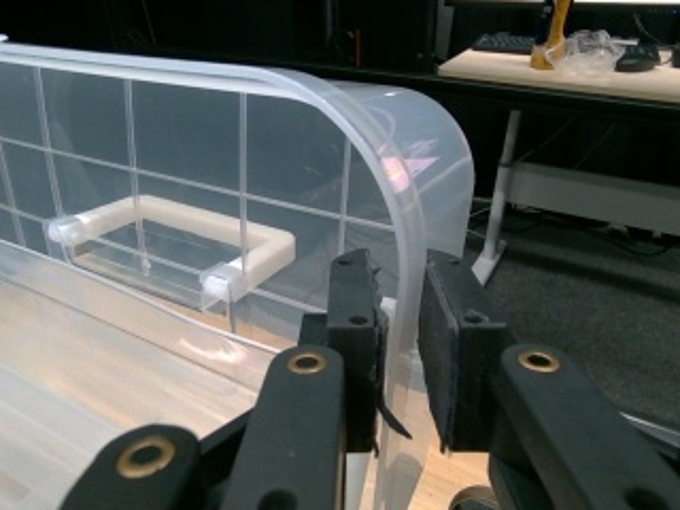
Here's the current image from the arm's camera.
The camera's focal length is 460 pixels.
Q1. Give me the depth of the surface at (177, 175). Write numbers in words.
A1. two hundred thirty-seven millimetres

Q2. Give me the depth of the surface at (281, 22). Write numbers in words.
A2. one thousand four hundred fifty-eight millimetres

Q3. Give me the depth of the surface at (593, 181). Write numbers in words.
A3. one thousand three hundred thirty-six millimetres

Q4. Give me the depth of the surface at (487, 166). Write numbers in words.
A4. one thousand seven hundred ninety-nine millimetres

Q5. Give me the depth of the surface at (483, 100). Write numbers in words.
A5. eight hundred sixty-two millimetres

